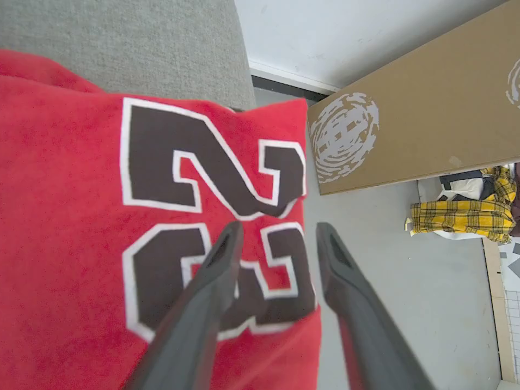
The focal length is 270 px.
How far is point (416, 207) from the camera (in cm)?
95.6
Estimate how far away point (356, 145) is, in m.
0.649
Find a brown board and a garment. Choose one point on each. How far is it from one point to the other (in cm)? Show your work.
Brown board: at (507, 94), depth: about 41.9 cm
Garment: at (480, 217), depth: about 79.4 cm
Offset across the image: about 30.5 cm
Depth offset = 79.4 - 41.9 = 37.5 cm
Distance = sqrt(offset across the image^2 + depth offset^2) = sqrt(30.5^2 + 37.5^2) = 48.3 cm
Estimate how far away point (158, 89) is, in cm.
14.0
